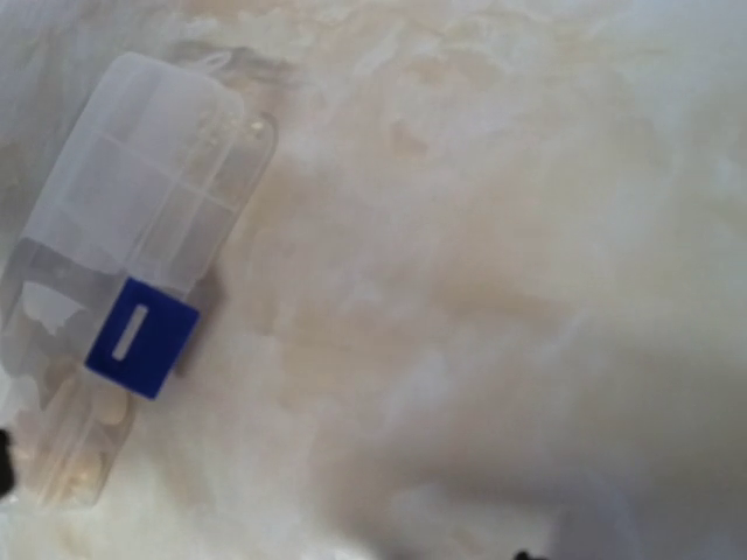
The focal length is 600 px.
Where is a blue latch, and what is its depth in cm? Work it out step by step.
Pixel: (146, 331)
Edges: (107, 321), (177, 357)
Apparent size = √((177 − 107)² + (357 − 321)²) = 79 px
Actual size ≈ 1.9 cm
Distance from the camera = focal length × actual size / apparent size = 600 × 1.9 / 79 = 14.4 cm
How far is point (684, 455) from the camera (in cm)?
8.8
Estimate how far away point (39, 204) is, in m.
0.215
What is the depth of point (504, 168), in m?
0.118
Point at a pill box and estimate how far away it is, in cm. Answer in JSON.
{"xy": [165, 156], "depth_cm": 17.8}
